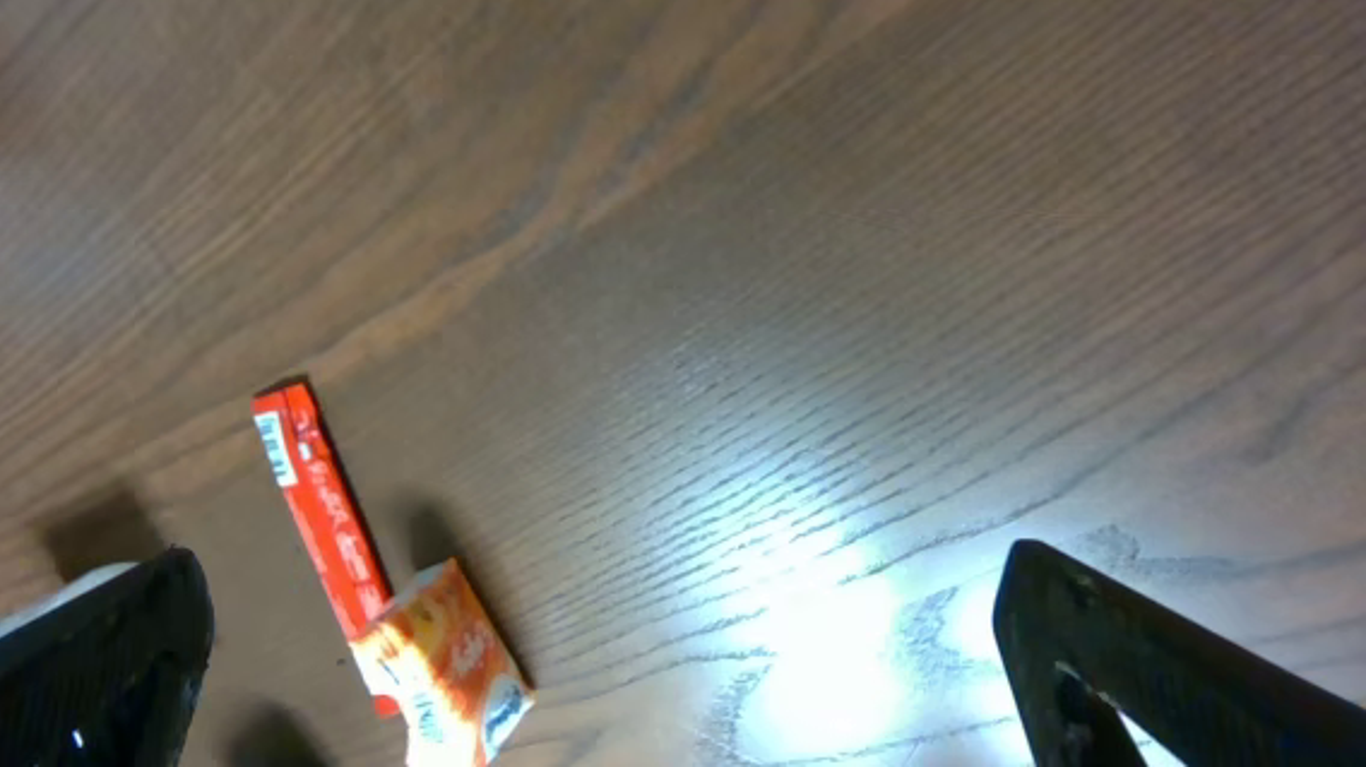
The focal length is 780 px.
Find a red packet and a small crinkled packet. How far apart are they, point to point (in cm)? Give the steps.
Red packet: at (304, 465), depth ≈ 33.8 cm
Small crinkled packet: at (434, 657), depth ≈ 29.6 cm
Gap across the image ≈ 9.2 cm
Depth gap = 33.8 − 29.6 = 4.2 cm
Distance = √(gap across the image² + depth gap²) = √(9.2² + 4.2²) = 10.1 cm
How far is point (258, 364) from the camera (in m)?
0.344
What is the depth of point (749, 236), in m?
0.271
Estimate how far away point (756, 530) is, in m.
0.295
